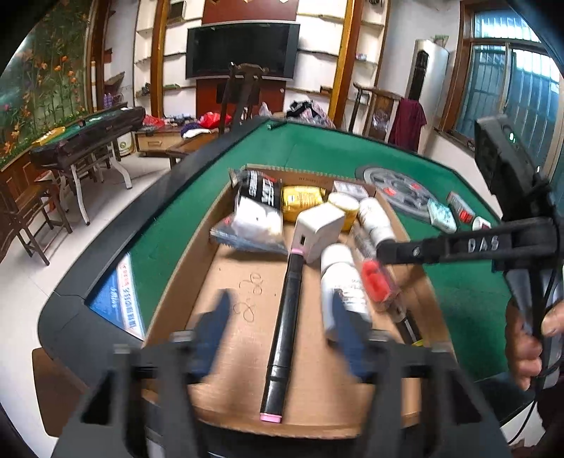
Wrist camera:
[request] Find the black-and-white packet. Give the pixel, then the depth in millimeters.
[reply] column 259, row 208, 205 mm
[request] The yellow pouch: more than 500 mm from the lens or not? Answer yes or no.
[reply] No
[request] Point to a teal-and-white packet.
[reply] column 441, row 212
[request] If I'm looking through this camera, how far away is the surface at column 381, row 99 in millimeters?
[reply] Close to 1112 mm.
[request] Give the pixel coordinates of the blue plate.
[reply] I can't see the blue plate here.
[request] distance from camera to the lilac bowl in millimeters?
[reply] I can't tell, because I don't see any lilac bowl.
